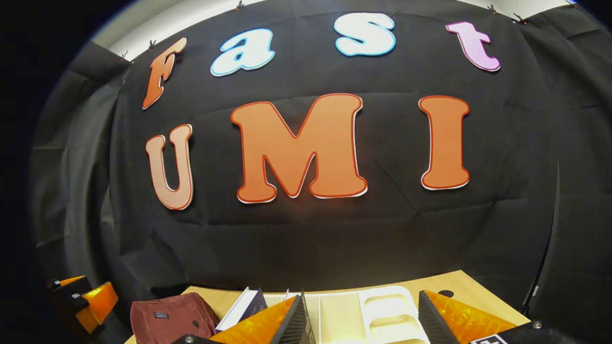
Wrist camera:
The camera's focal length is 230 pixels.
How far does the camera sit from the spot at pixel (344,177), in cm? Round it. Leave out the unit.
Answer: 58
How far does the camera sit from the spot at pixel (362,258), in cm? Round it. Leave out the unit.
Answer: 62
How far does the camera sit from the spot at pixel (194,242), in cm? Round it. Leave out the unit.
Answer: 66
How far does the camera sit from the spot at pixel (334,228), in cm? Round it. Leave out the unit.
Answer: 61
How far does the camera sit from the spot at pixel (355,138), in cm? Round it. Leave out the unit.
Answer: 57
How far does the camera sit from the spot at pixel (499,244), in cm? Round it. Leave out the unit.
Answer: 55
